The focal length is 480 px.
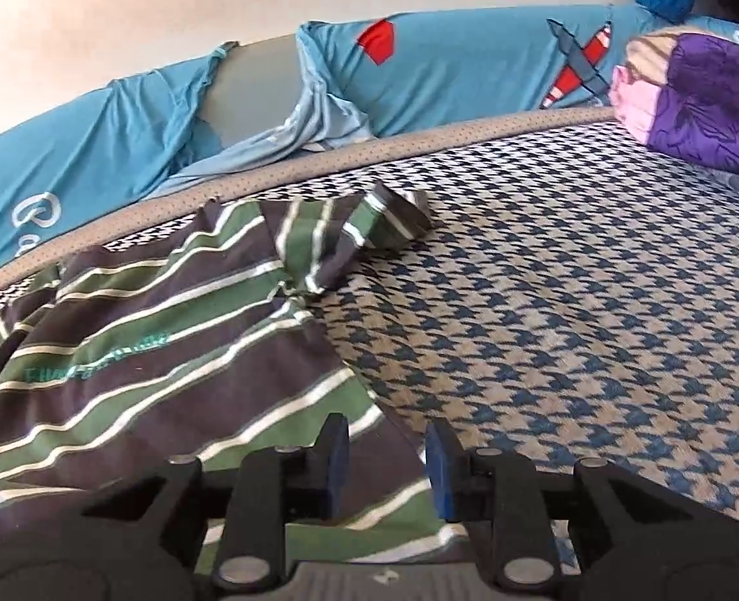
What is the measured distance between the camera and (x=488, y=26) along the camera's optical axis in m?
0.567

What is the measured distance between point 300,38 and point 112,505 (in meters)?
0.582

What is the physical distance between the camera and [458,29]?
1.840 ft

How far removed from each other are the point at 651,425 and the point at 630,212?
244mm

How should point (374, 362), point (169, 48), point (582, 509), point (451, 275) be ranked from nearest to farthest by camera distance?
point (582, 509) → point (374, 362) → point (451, 275) → point (169, 48)

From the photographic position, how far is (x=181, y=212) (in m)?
0.516

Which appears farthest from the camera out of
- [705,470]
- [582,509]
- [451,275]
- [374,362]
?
[451,275]

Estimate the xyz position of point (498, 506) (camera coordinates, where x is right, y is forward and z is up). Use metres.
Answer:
(0.021, 0.072, -0.033)

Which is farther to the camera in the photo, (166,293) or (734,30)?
(734,30)

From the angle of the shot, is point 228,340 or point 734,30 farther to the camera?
point 734,30

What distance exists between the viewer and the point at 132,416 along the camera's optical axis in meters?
0.279

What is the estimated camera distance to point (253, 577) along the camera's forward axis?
5.4 centimetres

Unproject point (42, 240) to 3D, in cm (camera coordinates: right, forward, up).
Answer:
(-40.8, 50.2, 7.7)

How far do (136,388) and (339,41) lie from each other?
1.503 feet

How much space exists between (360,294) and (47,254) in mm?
415

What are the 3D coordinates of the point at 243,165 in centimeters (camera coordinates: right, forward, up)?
(-14.5, 53.0, 15.5)

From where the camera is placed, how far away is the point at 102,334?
35.2cm

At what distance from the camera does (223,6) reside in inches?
21.18

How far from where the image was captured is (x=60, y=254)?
0.495 metres

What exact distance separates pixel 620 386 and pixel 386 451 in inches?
5.41

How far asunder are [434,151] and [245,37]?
0.301 meters

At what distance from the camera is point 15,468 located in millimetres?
250

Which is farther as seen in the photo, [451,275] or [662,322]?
[451,275]
